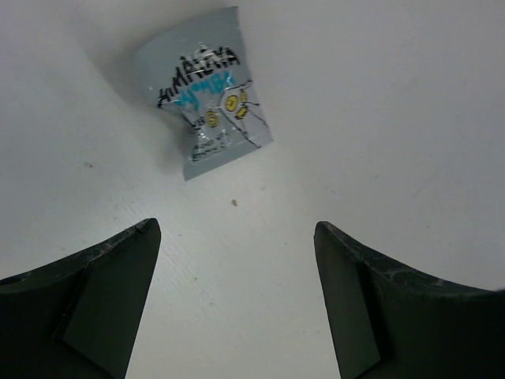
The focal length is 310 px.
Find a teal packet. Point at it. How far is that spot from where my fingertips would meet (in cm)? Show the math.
Where the fingertips would meet: at (235, 227), depth ≈ 14.9 cm
Teal packet: at (192, 70), depth ≈ 22.0 cm
Ahead = object depth − fingertip depth = 22.0 − 14.9 = 7.1 cm
Right of the fingertips ≈ -3.3 cm
Down from the fingertips ≈ -10.3 cm
Straight-line distance = √(ahead² + right² + down²) = √(7.1² + (-3.3)² + (-10.3)²) = 12.9 cm
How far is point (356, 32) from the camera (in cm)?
26.6
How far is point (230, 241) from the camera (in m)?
0.287
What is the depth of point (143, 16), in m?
0.212
